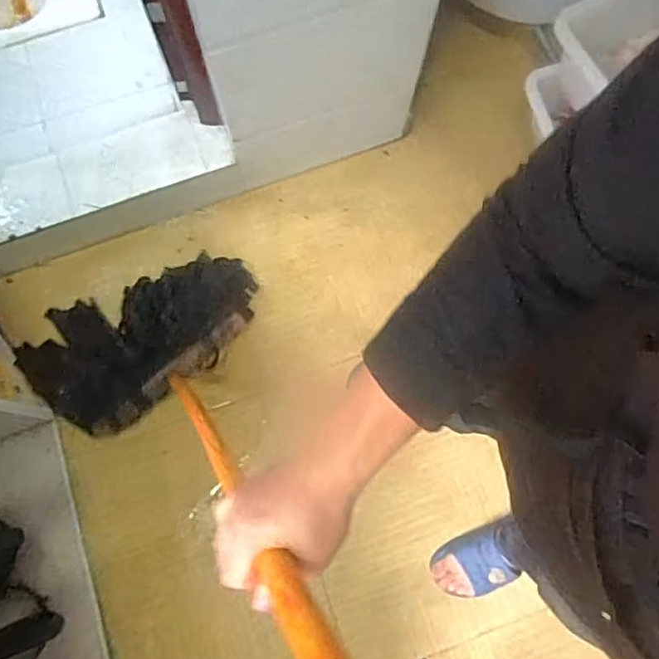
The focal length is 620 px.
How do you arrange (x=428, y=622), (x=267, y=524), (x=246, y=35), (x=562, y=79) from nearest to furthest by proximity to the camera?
1. (x=267, y=524)
2. (x=246, y=35)
3. (x=562, y=79)
4. (x=428, y=622)

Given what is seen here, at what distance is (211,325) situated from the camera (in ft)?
4.17

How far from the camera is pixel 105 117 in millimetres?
1250

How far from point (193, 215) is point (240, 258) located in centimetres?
14.7

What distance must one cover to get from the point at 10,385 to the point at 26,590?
368 mm

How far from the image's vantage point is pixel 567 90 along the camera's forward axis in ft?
3.64

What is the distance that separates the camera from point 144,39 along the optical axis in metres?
1.26

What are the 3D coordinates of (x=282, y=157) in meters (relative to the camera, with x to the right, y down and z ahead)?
(-0.102, -0.374, 1.322)

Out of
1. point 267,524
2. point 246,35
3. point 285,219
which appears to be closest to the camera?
point 267,524

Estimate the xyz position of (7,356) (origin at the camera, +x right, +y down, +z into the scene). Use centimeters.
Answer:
(-63.5, 5.2, 121.9)

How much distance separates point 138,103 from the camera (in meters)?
1.27

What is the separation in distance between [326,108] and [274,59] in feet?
0.73

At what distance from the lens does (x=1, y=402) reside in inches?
39.61

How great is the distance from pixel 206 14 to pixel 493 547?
1054 millimetres

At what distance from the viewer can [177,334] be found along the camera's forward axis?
49.56 inches

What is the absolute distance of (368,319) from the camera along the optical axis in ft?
4.39

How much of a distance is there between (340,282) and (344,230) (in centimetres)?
12.5

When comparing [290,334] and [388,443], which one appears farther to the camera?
[290,334]

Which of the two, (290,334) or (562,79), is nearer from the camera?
(562,79)

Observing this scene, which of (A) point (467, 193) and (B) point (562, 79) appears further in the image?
(A) point (467, 193)

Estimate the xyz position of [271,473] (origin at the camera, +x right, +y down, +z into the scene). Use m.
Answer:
(-0.042, 0.102, 0.456)

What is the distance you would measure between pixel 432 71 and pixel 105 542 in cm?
123.4

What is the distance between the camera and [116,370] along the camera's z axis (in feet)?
4.09
